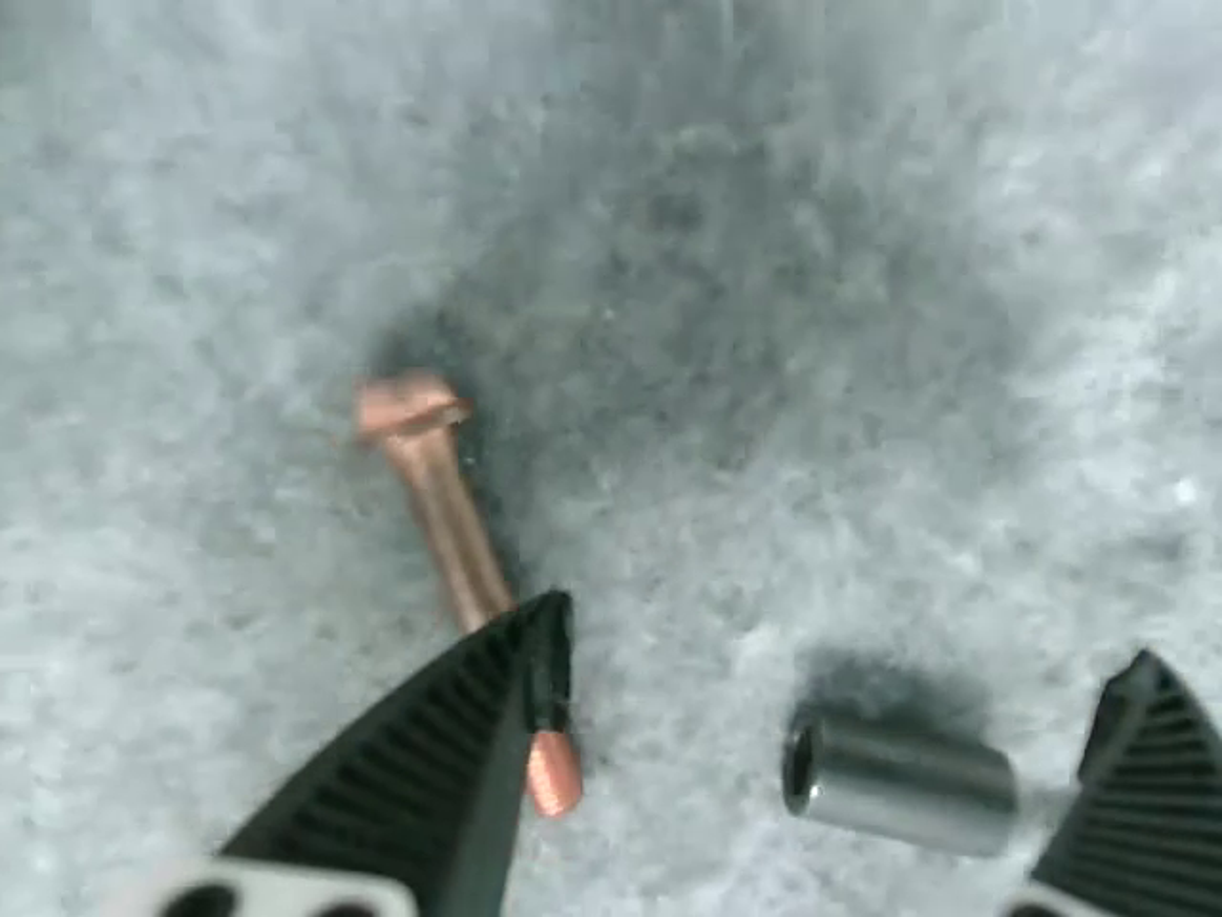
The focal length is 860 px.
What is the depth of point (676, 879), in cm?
14.3
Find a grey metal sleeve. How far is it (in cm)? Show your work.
Pixel: (913, 788)
Edges: (785, 759), (1016, 809)
Size in the image = sqrt((1016 - 785)^2 + (809 - 759)^2) = 236 px
Actual size ≈ 3.8 cm
Distance from the camera = focal length * actual size / size in the image = 860 * 3.8 / 236 = 13.8 cm
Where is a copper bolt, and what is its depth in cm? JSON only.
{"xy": [409, 411], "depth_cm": 12.5}
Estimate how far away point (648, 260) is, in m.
0.13
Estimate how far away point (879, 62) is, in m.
0.13
